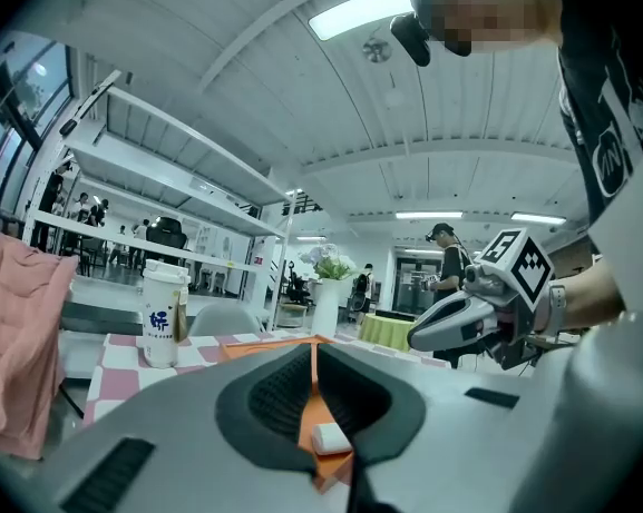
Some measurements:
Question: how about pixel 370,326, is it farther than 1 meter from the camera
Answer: Yes.

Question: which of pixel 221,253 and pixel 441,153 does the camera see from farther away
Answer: Pixel 221,253, it's more distant.

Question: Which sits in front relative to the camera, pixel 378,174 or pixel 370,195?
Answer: Going with pixel 378,174.

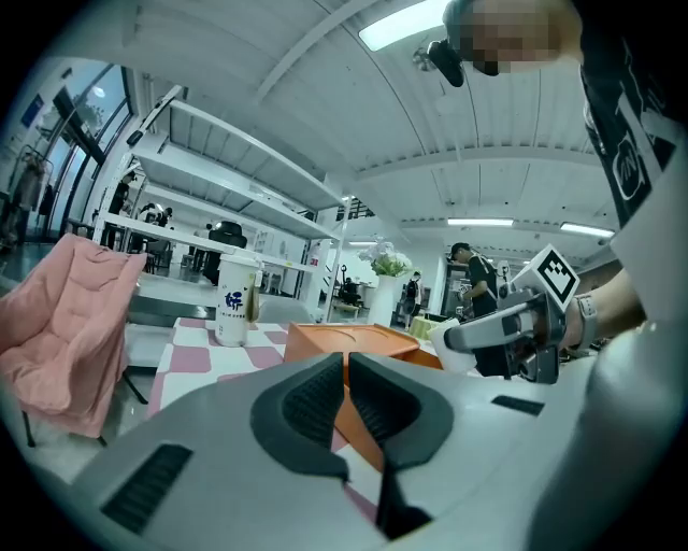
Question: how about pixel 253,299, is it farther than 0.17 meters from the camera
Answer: Yes.

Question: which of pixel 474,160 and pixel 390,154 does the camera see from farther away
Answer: Pixel 390,154, it's more distant.

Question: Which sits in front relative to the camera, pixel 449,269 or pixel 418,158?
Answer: Going with pixel 418,158.

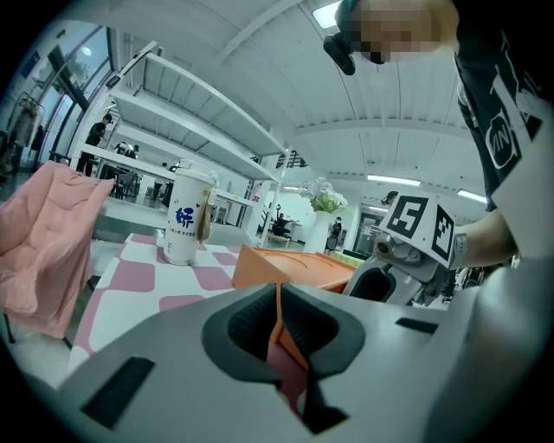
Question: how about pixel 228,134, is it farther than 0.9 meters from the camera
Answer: Yes.

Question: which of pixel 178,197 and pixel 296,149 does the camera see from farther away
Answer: Pixel 296,149, it's more distant.

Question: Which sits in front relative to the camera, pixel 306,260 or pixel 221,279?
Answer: Going with pixel 221,279.

